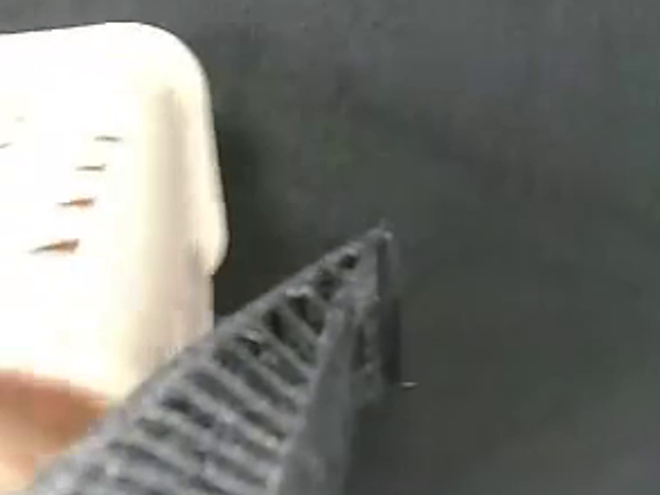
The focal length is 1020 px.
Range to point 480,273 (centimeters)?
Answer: Its depth is about 26.4 centimeters.
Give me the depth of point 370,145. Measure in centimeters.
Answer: I'd estimate 26.7 centimeters.
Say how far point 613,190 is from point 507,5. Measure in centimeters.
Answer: Roughly 5.7 centimeters in a straight line.
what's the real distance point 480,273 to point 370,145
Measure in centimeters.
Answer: Straight line: 4.4 centimeters.
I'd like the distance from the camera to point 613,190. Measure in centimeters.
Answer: Looks like 26.4 centimeters.
